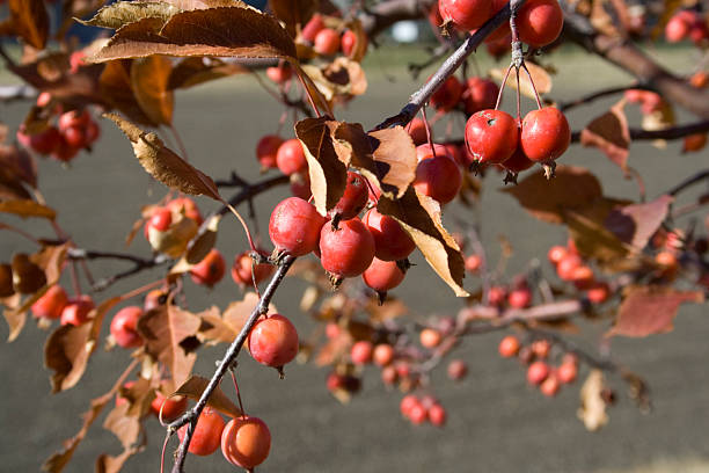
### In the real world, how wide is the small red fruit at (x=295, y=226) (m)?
0.018

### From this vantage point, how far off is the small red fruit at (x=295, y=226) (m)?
0.289

